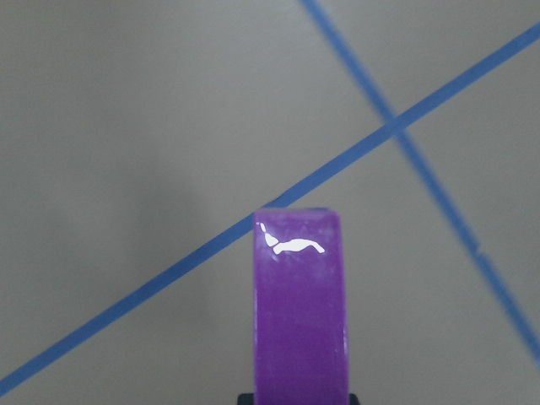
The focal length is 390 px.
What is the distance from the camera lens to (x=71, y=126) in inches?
10.55

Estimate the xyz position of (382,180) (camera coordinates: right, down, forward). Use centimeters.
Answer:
(7.3, -1.6, 25.6)

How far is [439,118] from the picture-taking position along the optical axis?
25.8cm

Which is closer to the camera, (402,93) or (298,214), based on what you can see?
(298,214)

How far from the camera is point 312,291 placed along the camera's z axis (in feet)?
0.410

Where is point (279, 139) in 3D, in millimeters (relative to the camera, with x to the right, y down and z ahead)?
(6, -44, 262)

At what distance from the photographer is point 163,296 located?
26.1 cm

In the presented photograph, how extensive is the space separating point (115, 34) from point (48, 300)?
0.187 m

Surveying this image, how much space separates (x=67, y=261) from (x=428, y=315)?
0.240 meters

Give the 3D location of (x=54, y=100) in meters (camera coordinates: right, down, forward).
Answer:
(-0.148, -0.072, 0.269)

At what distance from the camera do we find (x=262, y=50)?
0.869 ft

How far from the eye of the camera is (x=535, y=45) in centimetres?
25.7

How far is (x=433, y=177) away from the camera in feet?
0.837

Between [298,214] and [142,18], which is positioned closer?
[298,214]

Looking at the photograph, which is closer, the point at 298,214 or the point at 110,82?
the point at 298,214

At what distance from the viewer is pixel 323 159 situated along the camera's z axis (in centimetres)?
26.0

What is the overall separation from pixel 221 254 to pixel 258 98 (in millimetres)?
107

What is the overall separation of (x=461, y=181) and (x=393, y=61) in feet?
0.298

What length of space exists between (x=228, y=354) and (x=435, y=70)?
23.2 cm

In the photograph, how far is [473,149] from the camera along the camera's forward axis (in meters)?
0.255

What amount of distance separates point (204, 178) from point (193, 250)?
0.048m
